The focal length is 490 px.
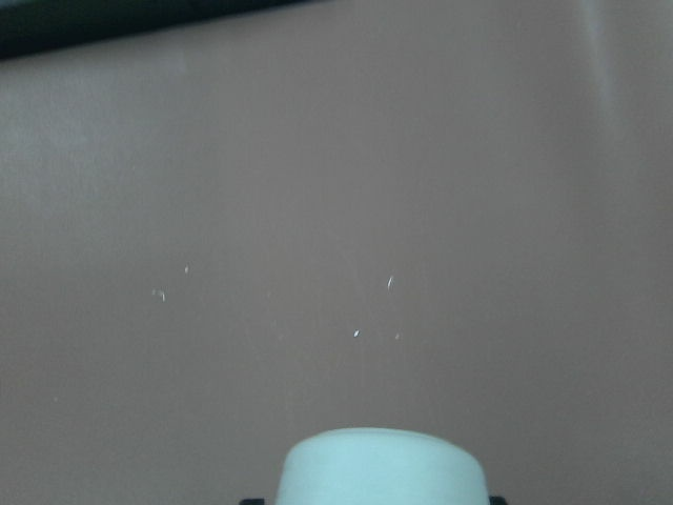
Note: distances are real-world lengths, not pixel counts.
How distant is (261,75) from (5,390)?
0.312 meters

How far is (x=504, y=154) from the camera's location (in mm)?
358

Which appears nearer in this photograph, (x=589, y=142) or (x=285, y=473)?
(x=285, y=473)

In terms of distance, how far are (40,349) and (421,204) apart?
1.013ft

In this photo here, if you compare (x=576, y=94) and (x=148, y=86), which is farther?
(x=148, y=86)

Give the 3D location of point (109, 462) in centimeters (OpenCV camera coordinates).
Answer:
(-16.7, 15.2, 35.8)

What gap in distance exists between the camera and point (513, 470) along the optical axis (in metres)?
0.334

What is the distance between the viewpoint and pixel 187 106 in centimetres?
38.5

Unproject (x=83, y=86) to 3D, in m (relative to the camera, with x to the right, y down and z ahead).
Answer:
(-0.204, -0.136, 0.392)

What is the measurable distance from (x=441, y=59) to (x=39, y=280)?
13.86 inches

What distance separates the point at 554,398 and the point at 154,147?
349 millimetres

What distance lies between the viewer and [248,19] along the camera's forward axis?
38.4cm

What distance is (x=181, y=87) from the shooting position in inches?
15.22

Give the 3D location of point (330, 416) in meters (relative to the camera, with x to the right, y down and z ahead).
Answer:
(-0.005, 0.114, 0.348)

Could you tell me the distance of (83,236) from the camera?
0.379m

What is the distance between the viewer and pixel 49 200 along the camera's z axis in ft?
1.264

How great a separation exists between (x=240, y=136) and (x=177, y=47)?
0.295 feet

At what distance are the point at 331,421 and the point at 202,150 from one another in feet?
0.739

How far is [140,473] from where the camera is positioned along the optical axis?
1.166 feet

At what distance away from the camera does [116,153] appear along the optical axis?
1.261ft

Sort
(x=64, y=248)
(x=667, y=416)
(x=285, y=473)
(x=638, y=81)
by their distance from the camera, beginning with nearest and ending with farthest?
(x=285, y=473) → (x=667, y=416) → (x=638, y=81) → (x=64, y=248)

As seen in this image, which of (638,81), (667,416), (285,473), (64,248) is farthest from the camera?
(64,248)

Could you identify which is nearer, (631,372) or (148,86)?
(631,372)
